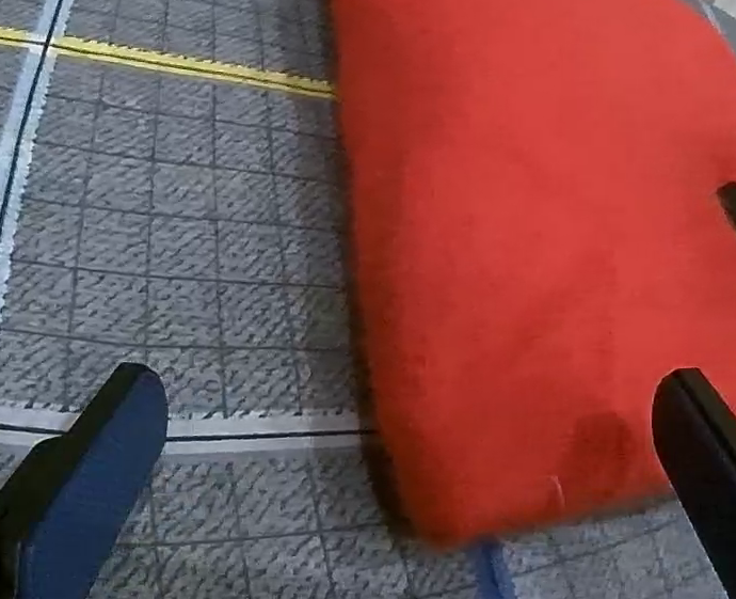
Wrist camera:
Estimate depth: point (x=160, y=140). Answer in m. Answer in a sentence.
In this image, the depth of point (x=160, y=140) is roughly 0.161 m.

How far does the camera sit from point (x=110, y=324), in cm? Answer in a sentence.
From where the picture was taken, point (x=110, y=324) is about 13.1 cm away.

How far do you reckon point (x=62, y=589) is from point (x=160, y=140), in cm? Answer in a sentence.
In the real scene, point (x=62, y=589) and point (x=160, y=140) are separated by 11.9 cm, point to point.

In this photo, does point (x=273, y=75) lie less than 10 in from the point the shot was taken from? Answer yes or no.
yes

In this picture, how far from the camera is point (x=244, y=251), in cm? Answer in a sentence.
Point (x=244, y=251) has a depth from the camera of 15.6 cm.

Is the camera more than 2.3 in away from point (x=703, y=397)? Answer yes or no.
yes

